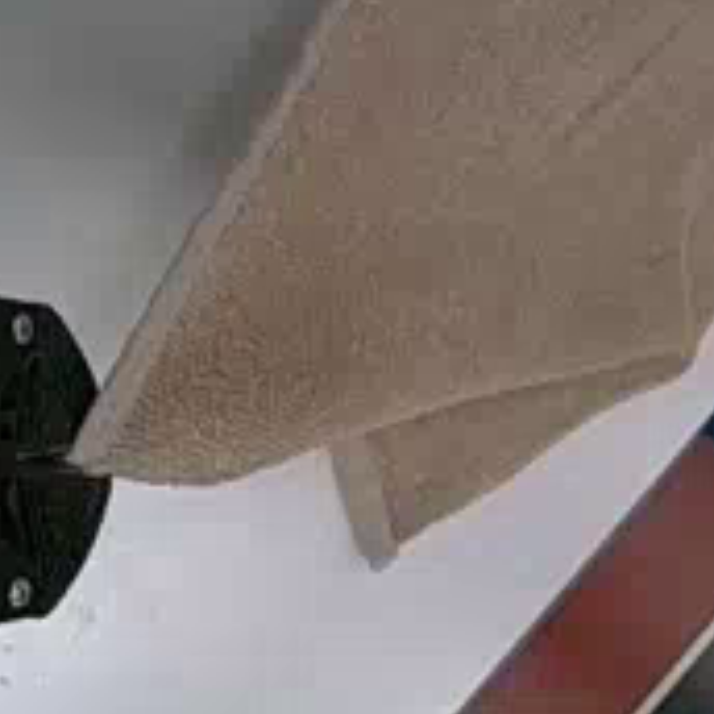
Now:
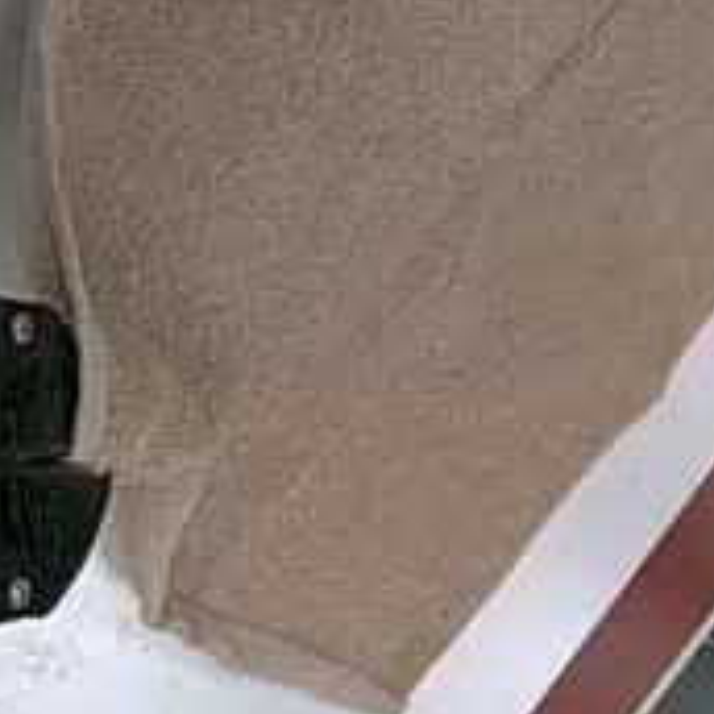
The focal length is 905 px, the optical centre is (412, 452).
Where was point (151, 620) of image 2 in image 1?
hidden
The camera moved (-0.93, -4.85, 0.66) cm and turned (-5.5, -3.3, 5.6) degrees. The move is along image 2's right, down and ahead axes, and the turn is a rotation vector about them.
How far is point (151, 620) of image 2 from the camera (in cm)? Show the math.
In image 1: hidden, so can't triangulate
Estimated depth: about 30.5 cm
